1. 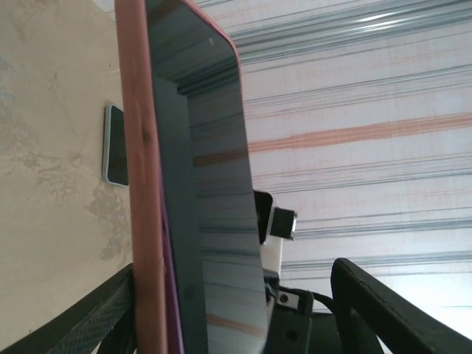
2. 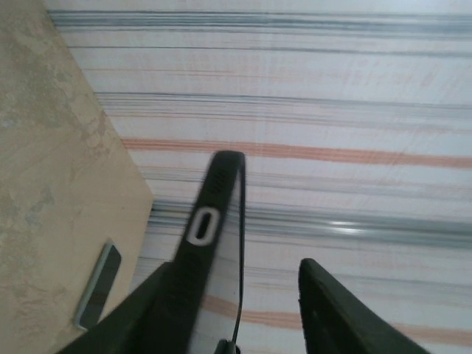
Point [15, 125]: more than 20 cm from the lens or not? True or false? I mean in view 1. True.
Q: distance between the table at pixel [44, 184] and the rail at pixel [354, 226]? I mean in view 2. ~73.2 cm.
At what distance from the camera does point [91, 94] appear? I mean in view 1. ~50.2 cm.
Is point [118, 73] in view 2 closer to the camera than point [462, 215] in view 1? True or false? True.
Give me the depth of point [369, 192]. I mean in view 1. ~66.8 cm.
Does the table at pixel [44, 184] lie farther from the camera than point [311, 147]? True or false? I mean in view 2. False.
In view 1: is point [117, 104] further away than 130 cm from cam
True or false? False.
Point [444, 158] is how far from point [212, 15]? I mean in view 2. ~50.2 cm.
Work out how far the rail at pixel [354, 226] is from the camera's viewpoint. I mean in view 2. ~79.6 cm.
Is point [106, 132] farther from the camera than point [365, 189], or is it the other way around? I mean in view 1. Point [365, 189].
